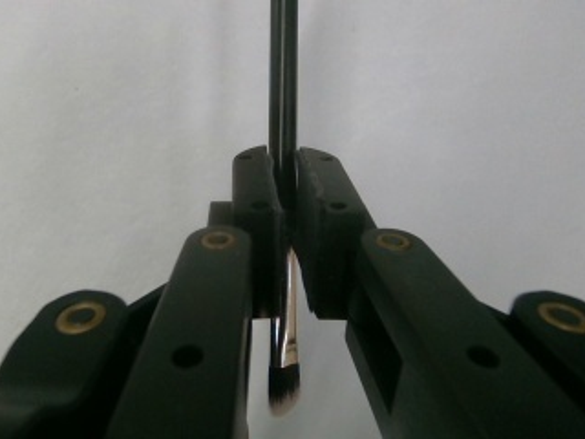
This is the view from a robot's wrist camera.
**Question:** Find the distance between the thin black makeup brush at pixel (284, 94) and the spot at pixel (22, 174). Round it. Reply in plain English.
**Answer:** About 12 cm apart.

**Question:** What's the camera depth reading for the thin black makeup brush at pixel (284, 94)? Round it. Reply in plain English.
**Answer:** It's roughly 11 cm from the lens.

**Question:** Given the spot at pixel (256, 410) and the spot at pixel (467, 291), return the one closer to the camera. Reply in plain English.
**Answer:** the spot at pixel (467, 291)

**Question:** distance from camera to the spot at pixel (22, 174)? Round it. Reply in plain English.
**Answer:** About 16 cm.

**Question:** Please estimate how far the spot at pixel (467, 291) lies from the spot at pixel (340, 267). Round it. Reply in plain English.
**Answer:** I get 3 cm.

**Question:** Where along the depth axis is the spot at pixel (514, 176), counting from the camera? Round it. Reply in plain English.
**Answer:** Around 16 cm.

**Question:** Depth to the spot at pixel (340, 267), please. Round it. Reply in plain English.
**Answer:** I'd estimate 9 cm.

